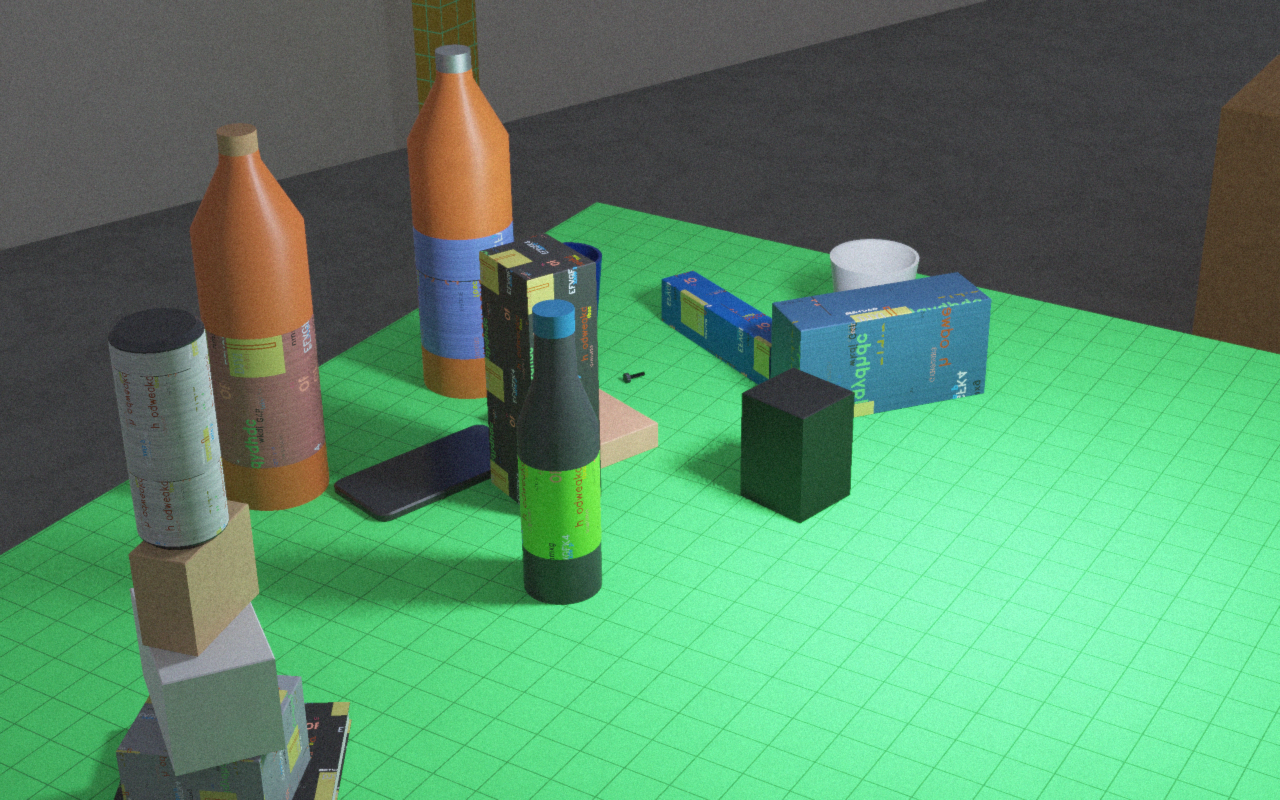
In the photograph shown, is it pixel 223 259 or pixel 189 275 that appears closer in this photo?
pixel 223 259

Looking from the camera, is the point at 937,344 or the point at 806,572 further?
the point at 937,344

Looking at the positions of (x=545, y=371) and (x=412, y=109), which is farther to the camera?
(x=412, y=109)

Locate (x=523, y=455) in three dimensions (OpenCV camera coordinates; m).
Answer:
(-0.085, 0.040, 1.428)

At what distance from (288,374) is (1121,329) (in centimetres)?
81.1

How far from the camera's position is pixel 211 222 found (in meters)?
1.499

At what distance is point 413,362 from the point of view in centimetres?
183.9

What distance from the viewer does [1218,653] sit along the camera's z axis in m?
1.406

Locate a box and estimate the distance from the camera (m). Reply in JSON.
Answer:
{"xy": [216, 697], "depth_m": 1.152}

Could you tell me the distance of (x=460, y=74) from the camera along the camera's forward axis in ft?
5.455

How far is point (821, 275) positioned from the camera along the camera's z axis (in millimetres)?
2004

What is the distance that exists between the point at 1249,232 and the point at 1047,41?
2.128 meters

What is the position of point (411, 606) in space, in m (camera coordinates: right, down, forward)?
(-0.171, 0.155, 1.473)

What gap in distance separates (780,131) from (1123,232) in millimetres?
934

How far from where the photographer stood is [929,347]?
172.4 cm

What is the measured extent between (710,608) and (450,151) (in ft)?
1.535

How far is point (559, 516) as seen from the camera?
143.6 cm

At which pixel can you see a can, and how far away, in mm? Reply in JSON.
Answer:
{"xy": [169, 427], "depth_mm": 1100}

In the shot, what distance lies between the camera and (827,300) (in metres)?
1.725
